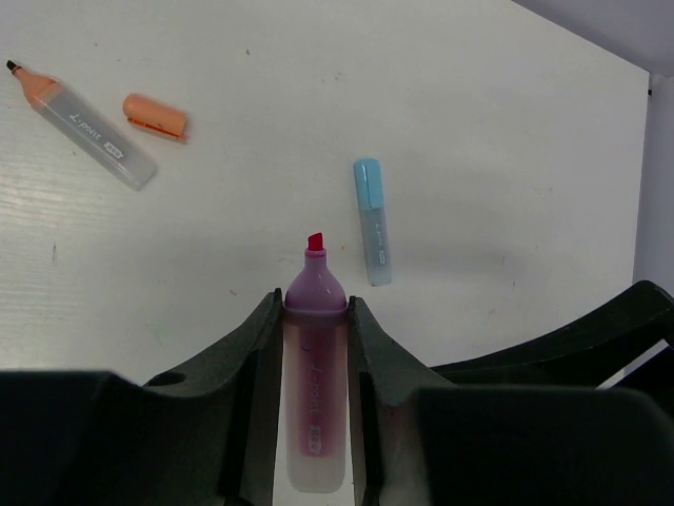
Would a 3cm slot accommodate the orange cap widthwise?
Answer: yes
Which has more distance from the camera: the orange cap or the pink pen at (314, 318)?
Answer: the orange cap
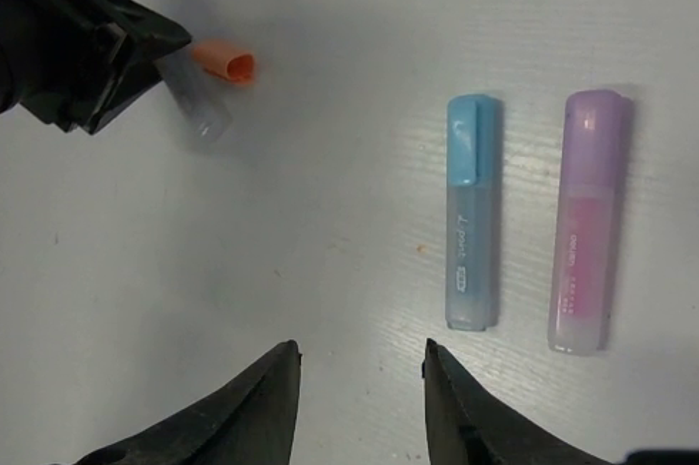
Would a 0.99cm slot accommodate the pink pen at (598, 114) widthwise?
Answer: no
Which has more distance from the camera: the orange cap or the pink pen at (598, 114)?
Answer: the orange cap
